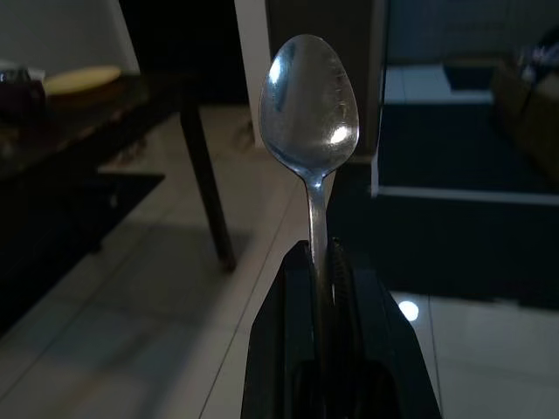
Query: At what distance from the camera does the spot at (182, 394) appear? Report lengths in cm.
Result: 86.2 cm.
Query: the spot at (294, 110) further than 5 cm from cam
Result: Yes.
Query: The spot at (300, 316) and the spot at (458, 301): which of them is farther from the lens?
Result: The spot at (458, 301).
